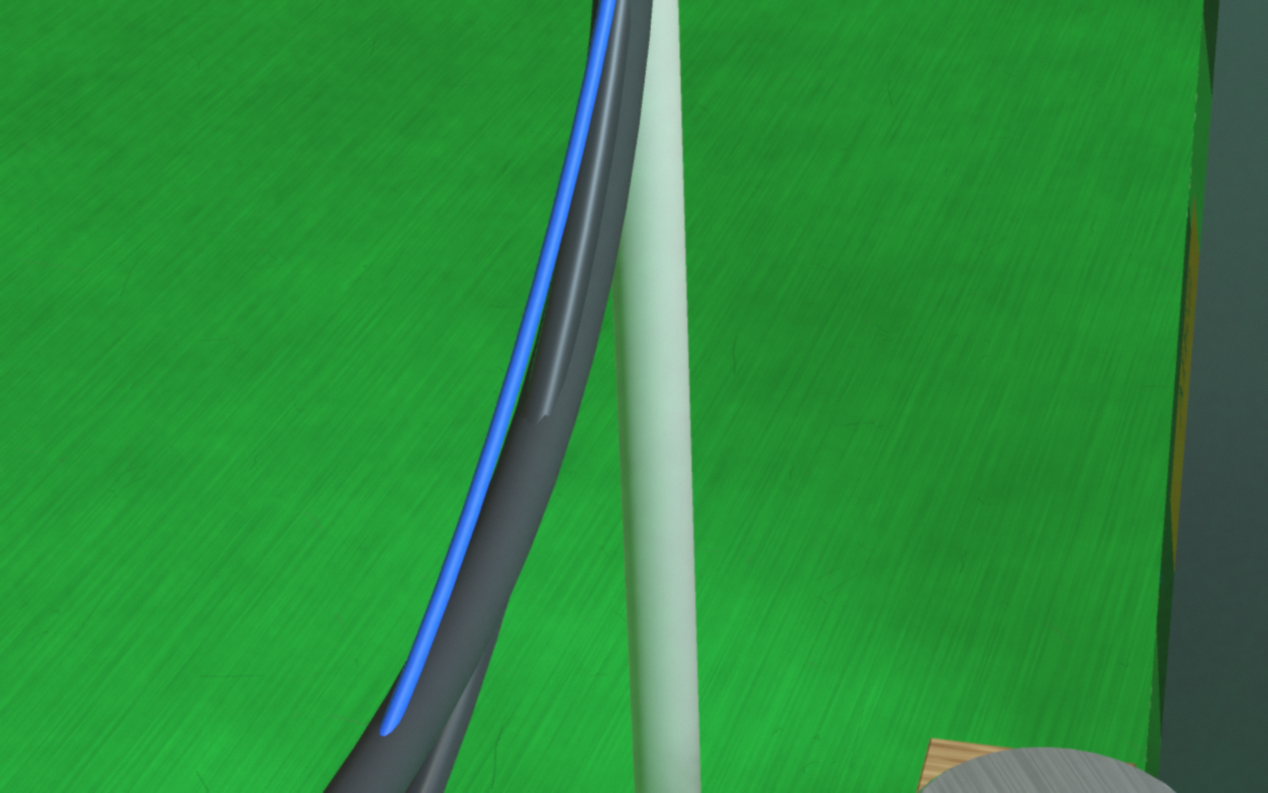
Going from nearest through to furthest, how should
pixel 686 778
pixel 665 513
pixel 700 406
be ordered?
pixel 665 513, pixel 686 778, pixel 700 406

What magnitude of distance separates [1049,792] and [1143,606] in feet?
0.904

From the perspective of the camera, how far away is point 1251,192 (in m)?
0.612

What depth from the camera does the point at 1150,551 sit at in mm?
890

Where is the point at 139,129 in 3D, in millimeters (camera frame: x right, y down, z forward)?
(-231, -125, 1229)

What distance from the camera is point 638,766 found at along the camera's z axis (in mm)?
684

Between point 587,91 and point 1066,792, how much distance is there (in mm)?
192

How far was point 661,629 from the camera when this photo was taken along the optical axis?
658 millimetres

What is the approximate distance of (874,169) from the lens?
1.162 m

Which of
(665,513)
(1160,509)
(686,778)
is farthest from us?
(1160,509)

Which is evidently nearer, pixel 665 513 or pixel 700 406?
pixel 665 513

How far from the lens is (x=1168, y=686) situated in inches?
26.91

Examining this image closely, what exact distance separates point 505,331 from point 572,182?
488 millimetres

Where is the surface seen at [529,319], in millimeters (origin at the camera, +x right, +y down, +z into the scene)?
(-22, -16, 548)

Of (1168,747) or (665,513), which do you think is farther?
(1168,747)

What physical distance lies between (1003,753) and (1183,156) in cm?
60.5

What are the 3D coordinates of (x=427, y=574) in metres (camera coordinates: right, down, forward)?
(-0.070, 0.060, 0.894)

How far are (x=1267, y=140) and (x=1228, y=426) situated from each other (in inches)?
3.01

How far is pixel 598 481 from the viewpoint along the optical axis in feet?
3.091

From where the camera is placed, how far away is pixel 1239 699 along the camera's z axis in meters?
0.682

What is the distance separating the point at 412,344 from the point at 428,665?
1.715ft

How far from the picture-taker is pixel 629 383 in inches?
24.60
